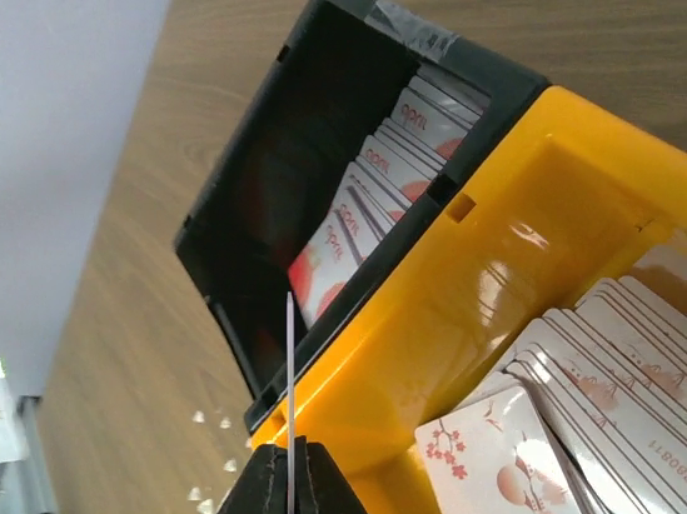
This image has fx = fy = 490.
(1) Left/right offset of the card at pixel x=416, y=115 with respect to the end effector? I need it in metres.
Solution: 0.057 m right
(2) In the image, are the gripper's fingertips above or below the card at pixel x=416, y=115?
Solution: below
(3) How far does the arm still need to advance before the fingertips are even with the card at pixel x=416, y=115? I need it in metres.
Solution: 0.163 m
